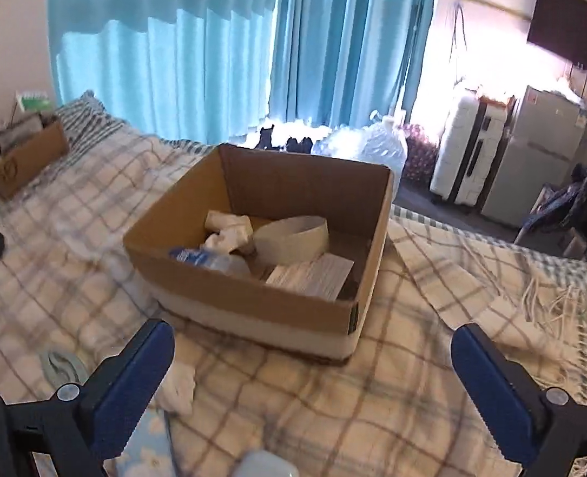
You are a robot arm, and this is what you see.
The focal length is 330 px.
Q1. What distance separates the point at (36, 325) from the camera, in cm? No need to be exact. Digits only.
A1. 31

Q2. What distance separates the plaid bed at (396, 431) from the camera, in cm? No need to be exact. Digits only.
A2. 26

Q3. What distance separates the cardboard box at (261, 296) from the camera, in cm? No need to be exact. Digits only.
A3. 25

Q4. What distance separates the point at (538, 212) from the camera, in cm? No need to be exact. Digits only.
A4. 98

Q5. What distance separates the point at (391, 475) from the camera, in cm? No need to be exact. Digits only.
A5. 23

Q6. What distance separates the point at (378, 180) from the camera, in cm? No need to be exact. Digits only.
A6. 36

